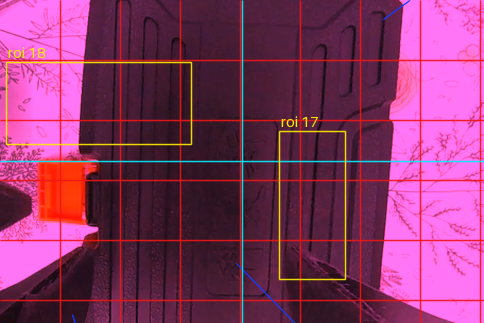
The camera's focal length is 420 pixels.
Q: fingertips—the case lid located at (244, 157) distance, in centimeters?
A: 5.6
